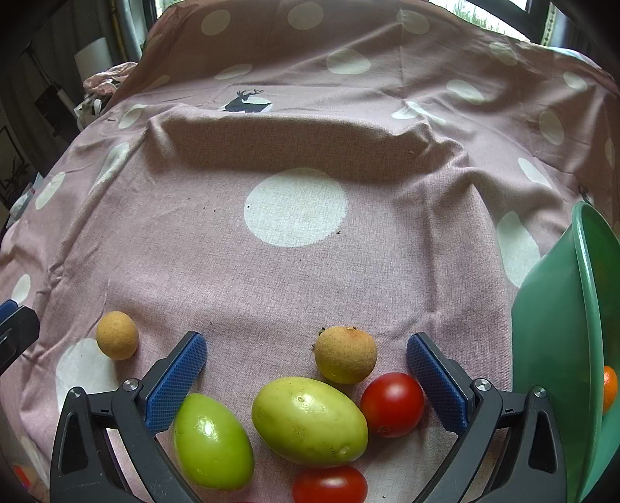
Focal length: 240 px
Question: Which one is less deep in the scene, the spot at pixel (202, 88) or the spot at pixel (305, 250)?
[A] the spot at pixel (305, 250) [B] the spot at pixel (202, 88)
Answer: [A] the spot at pixel (305, 250)

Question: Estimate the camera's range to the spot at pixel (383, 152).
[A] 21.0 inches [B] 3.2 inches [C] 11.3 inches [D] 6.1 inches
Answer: [D] 6.1 inches

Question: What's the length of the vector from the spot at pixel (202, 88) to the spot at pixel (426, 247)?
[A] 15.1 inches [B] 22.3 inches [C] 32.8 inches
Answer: [A] 15.1 inches

